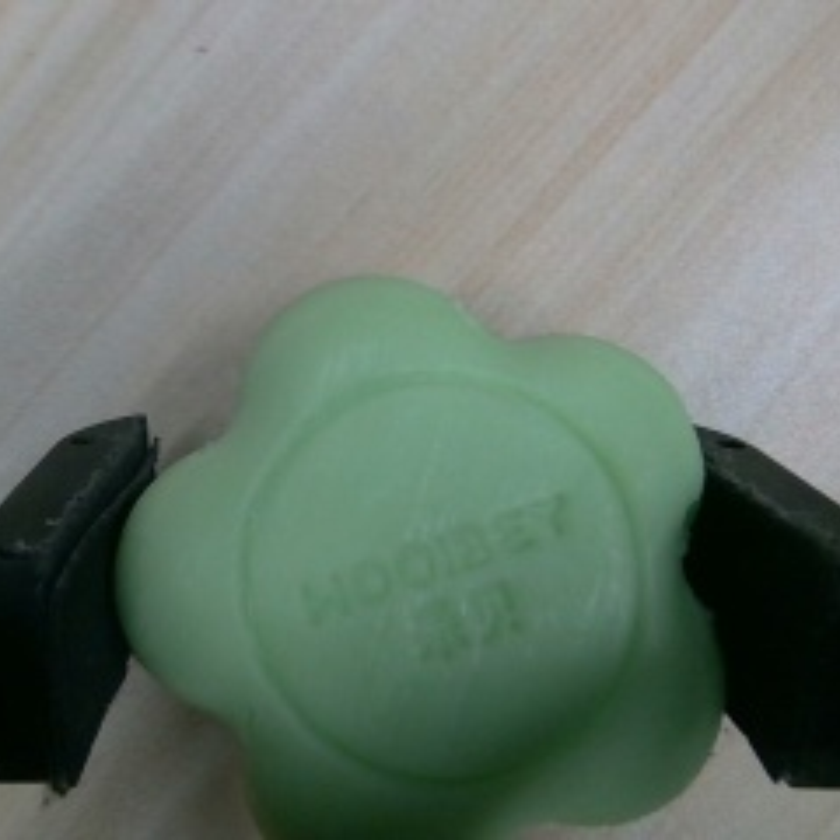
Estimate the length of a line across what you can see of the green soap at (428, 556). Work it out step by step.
True span ≈ 5.8 cm
Edges: (119, 567), (685, 547)
Span in pixels = √((685 - 119)² + (567 - 547)²) = 566 px
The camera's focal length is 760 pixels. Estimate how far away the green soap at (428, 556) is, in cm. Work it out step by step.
Distance = focal length · true span / span in pixels = 760 · 5.8 / 566 = 7.8 cm
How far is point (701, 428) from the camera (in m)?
0.109
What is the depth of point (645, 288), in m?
0.112
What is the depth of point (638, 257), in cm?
11.2
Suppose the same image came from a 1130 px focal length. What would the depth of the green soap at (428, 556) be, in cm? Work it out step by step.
Distance = focal length · true span / span in pixels = 1130 · 5.8 / 566 = 11.6 cm
